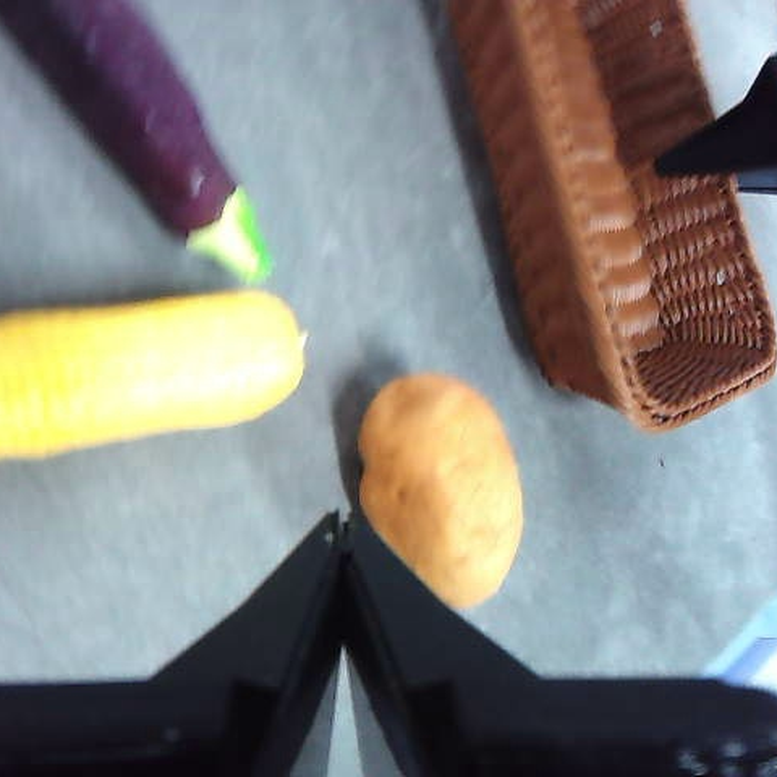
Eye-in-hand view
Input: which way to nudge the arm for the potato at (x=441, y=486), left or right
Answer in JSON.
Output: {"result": "right"}
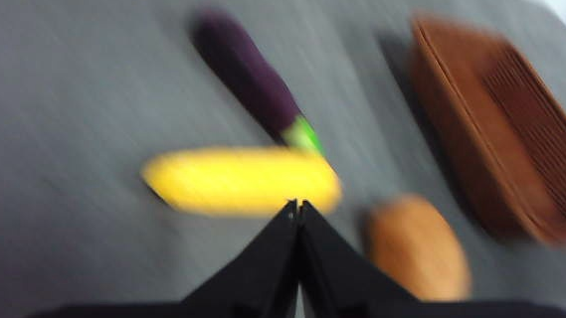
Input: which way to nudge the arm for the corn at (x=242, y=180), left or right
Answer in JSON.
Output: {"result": "left"}
